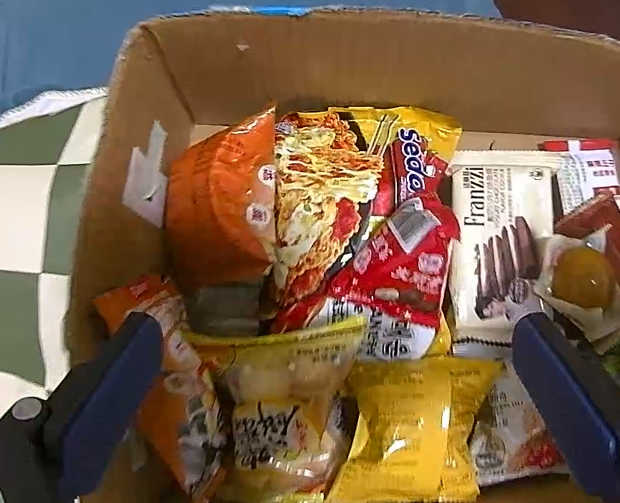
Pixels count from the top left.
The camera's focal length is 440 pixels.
What depth does the camera see the yellow packet at pixel 408,433 at (meters)? Just the number.
0.197
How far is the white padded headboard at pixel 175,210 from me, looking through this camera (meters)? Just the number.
Not in the image
Measure the straight-line distance from point 454,353 to point 211,155. Answer in meters. Just the number.
0.171
